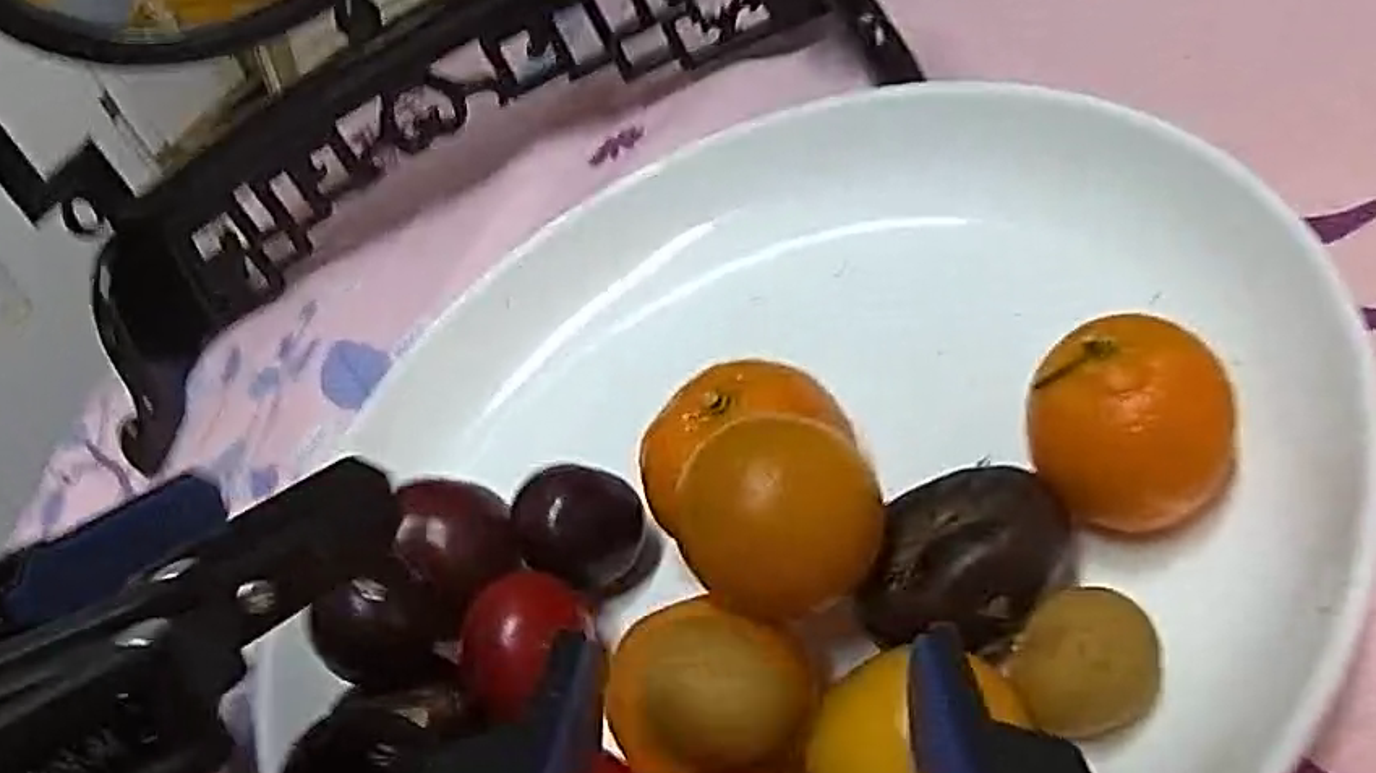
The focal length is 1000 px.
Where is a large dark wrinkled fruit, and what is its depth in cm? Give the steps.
Location: (979, 542)
Opposite edges: (881, 555), (1069, 558)
Apparent size = sqrt((1069 - 881)**2 + (558 - 555)**2) = 188 px
True size ~ 3.3 cm
Depth = focal length * true size / apparent size = 1000 * 3.3 / 188 = 17.6 cm
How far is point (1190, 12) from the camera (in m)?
0.311
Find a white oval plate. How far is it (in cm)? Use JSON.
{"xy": [916, 240], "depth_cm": 26.8}
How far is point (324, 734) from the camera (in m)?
0.193
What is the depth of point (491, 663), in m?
0.197
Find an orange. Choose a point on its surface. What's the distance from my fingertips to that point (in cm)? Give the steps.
Where the fingertips would meet: at (771, 678), depth ~ 12.9 cm
Orange: at (1132, 402), depth ~ 16.6 cm
Forward = object depth - fingertip depth = 16.6 - 12.9 = 3.7 cm
Right of the fingertips ~ 6.3 cm
Down from the fingertips ~ -3.7 cm
Total distance = sqrt(forward**2 + right**2 + down**2) = sqrt(3.7**2 + 6.3**2 + (-3.7)**2) = 8.2 cm
